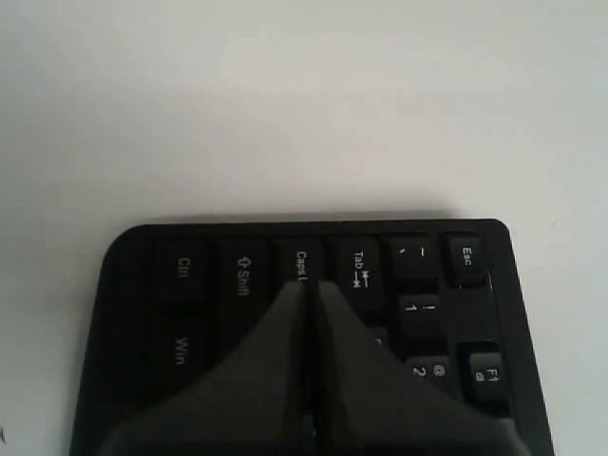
Query: Are my finger tips less than 4in off from the keyboard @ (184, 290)?
Result: yes
